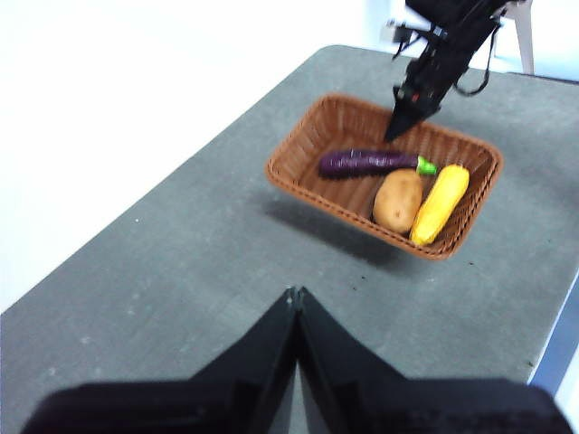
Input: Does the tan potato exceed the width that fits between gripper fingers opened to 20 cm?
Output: No.
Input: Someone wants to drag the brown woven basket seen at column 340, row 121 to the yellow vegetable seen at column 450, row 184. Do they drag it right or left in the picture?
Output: right
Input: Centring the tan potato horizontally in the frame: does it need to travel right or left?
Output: left
